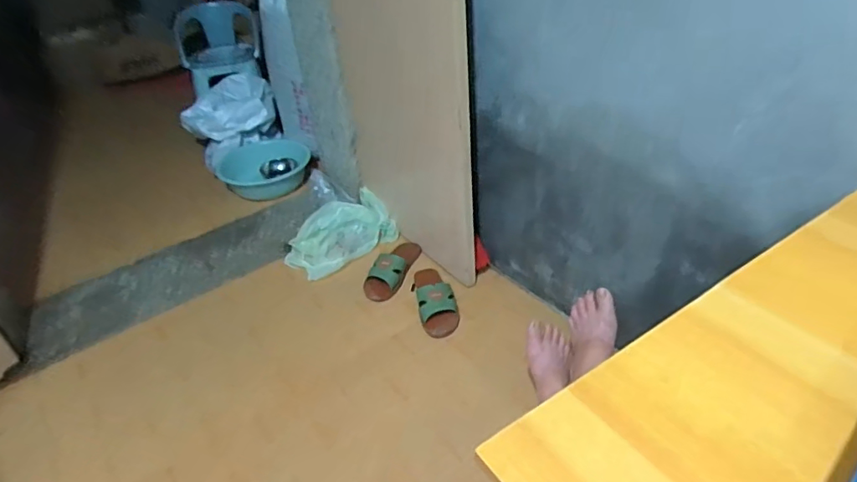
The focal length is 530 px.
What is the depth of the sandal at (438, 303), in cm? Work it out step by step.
Edges: (428, 268), (445, 337)
Physical span ≈ 17.0 cm
Span in the image = √((445 − 428)² + (337 − 268)²) = 71 px
Depth = focal length × physical span ÷ span in the image = 530 × 17.0 ÷ 71 = 126.9 cm
